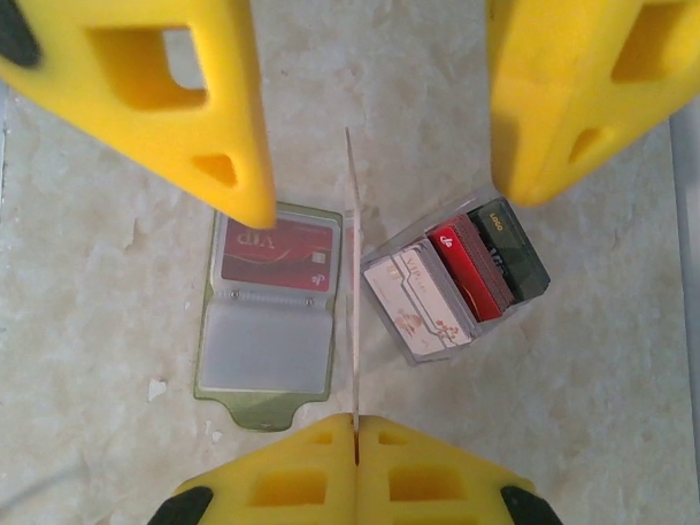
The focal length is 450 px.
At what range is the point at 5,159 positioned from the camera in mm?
305

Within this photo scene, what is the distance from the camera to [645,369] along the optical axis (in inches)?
20.36

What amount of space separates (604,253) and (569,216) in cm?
6.4

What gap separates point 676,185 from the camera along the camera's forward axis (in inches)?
22.67

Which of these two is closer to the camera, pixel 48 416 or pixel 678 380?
pixel 48 416

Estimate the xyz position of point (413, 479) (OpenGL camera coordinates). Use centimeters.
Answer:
(1.0, -3.5, -7.1)

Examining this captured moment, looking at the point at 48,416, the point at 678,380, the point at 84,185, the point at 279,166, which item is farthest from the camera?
the point at 678,380

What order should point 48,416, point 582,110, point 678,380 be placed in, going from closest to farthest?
point 582,110, point 48,416, point 678,380

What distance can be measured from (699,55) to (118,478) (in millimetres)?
370

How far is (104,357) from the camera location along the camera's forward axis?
1.030 ft

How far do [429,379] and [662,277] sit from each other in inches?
13.69

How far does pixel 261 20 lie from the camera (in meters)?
0.384

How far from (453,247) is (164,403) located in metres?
0.247

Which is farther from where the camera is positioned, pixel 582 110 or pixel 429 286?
pixel 429 286

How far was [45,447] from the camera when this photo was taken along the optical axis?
296 millimetres

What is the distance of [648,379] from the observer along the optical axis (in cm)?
51.7

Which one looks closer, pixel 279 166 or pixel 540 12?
pixel 540 12

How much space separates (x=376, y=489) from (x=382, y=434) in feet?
0.060

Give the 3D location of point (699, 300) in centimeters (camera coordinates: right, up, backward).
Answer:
(44.1, -4.8, -56.3)

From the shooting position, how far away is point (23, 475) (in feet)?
0.951

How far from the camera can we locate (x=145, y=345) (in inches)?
12.79

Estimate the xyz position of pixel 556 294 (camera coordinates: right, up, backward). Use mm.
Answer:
(219, -34, -477)

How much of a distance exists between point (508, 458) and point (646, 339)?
0.236 metres
